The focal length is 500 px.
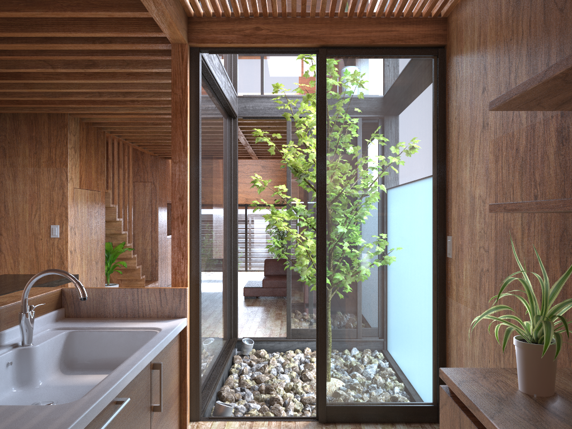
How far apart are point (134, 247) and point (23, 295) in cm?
689

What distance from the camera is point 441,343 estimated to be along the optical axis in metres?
3.00

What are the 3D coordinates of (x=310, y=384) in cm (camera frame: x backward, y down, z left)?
(-405, 137, -14)

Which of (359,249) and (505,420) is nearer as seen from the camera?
(505,420)

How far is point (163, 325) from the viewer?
205 cm

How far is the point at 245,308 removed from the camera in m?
6.83

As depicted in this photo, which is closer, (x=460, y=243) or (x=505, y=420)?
(x=505, y=420)

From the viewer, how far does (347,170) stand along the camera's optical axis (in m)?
3.01

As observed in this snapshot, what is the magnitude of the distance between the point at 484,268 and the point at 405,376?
3.22ft

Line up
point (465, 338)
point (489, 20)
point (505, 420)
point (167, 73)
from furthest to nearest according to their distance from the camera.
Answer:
point (167, 73) > point (465, 338) > point (489, 20) > point (505, 420)

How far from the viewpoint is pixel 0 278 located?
434 centimetres

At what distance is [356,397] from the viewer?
9.88 ft

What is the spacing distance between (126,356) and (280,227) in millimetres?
1761

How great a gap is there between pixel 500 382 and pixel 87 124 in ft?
17.1

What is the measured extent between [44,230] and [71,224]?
0.26m

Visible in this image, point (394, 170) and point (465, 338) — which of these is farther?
point (394, 170)

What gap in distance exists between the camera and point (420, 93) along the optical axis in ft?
9.88

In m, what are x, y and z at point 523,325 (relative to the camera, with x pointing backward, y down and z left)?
(-1.40, 0.31, -0.65)

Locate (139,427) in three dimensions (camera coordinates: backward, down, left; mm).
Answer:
(-1624, 689, 505)

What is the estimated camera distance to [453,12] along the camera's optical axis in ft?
9.35

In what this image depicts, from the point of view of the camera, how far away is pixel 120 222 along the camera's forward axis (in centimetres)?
661

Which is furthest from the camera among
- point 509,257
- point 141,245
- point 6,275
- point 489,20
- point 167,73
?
point 141,245

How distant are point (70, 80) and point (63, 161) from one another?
1513mm
